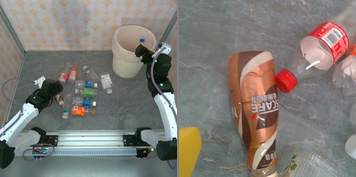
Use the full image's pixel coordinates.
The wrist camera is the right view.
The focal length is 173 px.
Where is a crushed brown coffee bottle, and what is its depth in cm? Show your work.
Position in the image: (254, 106)
Endpoints: (232, 116), (278, 112)
Apparent size = sqrt((278 - 232)^2 + (116 - 112)^2) = 46 px
True size ≈ 5.5 cm
Distance = focal length * true size / apparent size = 173 * 5.5 / 46 = 20.7 cm
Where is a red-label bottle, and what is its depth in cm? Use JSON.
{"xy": [330, 43], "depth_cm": 24.6}
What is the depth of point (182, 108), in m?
0.217
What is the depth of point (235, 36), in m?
0.270
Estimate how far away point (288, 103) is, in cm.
26.4
